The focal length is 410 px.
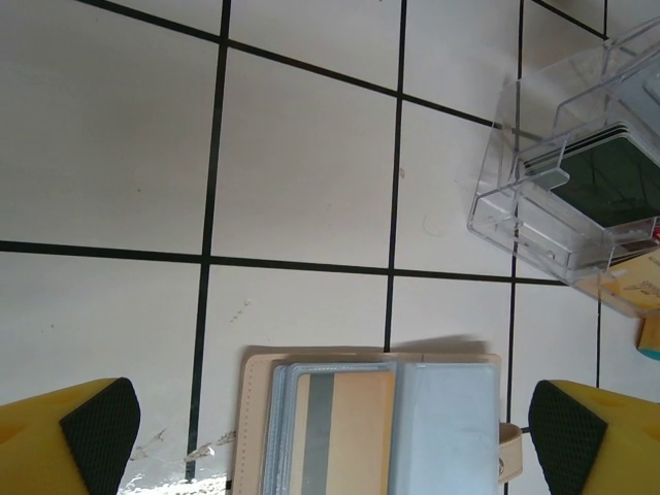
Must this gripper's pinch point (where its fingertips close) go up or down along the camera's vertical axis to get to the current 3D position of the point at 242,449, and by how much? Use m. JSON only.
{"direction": "down", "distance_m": 0.054}

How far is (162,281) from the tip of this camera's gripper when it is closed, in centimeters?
10.7

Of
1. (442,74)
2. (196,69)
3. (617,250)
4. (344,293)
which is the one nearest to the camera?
(196,69)

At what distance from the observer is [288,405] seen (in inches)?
7.29

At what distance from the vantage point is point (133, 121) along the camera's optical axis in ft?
0.548

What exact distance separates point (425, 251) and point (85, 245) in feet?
0.557

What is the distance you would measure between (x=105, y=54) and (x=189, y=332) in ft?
0.391

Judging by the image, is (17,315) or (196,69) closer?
(17,315)

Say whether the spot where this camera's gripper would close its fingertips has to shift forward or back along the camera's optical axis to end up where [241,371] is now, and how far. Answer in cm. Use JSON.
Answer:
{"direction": "forward", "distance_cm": 9.1}

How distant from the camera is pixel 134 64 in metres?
0.168

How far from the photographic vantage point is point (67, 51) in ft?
0.515

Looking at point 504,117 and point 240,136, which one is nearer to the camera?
point 240,136

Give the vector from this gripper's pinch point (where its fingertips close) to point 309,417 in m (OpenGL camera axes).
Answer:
(-0.010, -0.043, -0.095)

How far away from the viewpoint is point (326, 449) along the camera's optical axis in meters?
0.192

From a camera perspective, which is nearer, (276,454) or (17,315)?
(17,315)

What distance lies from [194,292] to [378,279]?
0.096 m

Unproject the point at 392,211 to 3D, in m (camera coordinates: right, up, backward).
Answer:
(0.035, 0.021, -0.225)

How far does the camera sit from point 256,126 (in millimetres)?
191

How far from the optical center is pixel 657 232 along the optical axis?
0.825ft

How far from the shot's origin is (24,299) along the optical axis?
149 mm

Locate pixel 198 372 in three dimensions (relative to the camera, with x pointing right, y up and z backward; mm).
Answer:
(-56, -53, -176)

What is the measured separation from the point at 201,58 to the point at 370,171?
9.8cm

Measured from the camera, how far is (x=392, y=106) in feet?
0.745

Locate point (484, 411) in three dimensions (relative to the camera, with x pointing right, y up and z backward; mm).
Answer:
(89, -93, -232)

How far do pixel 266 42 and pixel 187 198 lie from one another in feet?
0.279

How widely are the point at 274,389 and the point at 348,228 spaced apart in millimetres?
87

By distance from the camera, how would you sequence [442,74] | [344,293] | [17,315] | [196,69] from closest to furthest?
[17,315]
[196,69]
[344,293]
[442,74]
